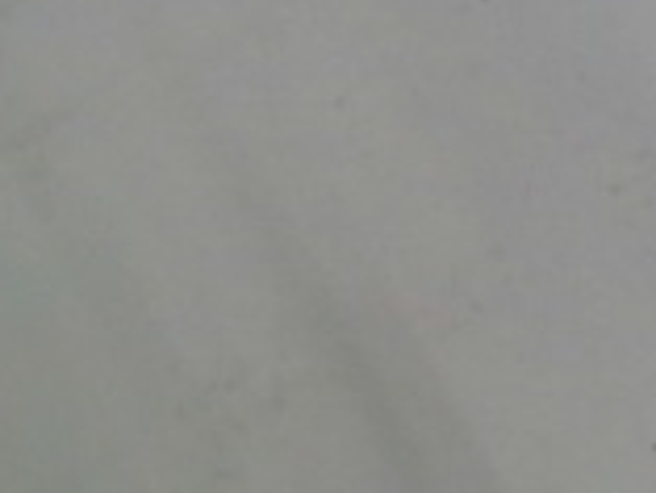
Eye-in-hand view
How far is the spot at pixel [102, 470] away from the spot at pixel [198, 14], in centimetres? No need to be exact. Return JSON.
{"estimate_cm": 14}
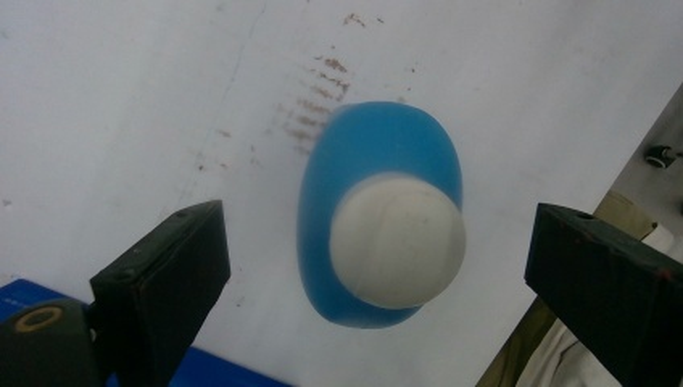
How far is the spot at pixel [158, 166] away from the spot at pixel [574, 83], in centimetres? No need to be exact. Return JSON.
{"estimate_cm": 32}
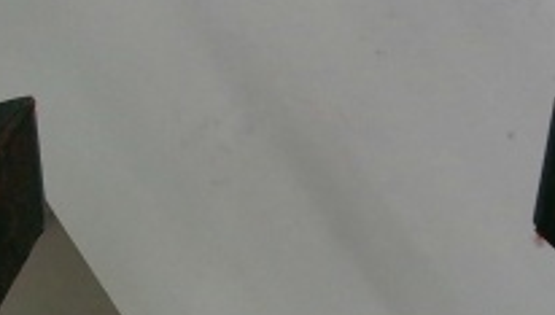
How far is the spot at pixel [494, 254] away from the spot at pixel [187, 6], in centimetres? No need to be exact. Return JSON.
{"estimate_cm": 17}
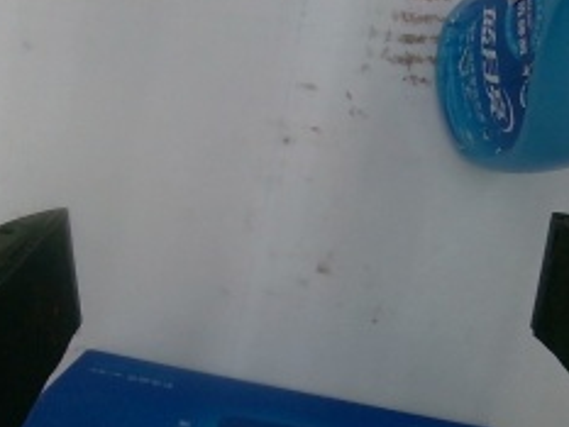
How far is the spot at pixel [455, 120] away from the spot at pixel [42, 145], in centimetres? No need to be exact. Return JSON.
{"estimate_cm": 23}
